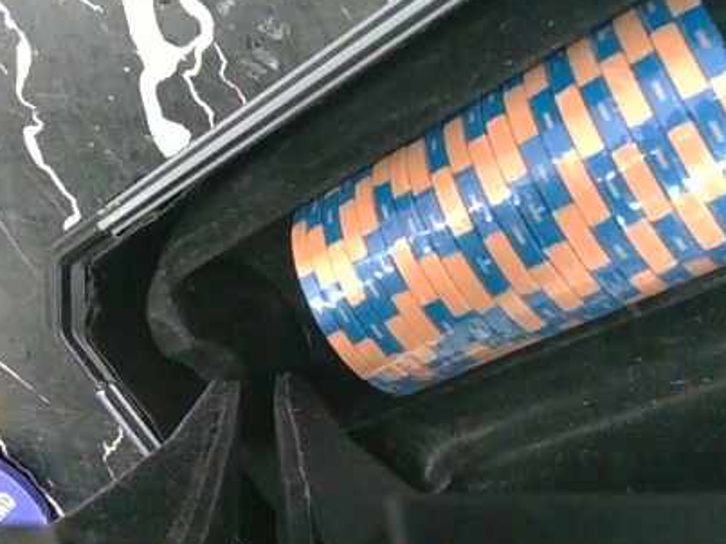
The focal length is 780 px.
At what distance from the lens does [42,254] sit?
196 mm

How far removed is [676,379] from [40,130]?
149mm

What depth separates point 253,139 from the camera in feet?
0.363

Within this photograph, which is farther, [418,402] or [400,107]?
[418,402]

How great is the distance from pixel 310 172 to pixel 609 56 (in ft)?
0.154

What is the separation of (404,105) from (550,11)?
0.077 ft

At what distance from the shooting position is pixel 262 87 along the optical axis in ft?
0.528

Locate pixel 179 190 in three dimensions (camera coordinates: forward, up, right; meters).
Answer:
(0.118, 0.013, -0.028)

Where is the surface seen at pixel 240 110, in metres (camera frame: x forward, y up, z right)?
(0.110, 0.023, -0.018)

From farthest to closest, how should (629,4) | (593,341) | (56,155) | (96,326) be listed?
1. (56,155)
2. (593,341)
3. (96,326)
4. (629,4)

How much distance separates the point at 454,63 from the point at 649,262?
1.50 inches

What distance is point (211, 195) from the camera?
13.3cm

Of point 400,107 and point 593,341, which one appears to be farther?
point 593,341

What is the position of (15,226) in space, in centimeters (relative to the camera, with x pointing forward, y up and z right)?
(19.4, 1.2, -9.0)

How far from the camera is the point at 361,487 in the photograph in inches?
3.51

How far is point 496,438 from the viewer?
172 millimetres

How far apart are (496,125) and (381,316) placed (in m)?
0.032

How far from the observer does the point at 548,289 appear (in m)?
0.113

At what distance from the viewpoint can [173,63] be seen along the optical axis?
0.538ft

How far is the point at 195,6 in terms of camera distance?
0.516 ft

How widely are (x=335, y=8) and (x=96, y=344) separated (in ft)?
0.255

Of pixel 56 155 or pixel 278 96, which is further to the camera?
pixel 56 155

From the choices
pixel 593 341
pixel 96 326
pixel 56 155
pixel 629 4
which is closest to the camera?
pixel 629 4
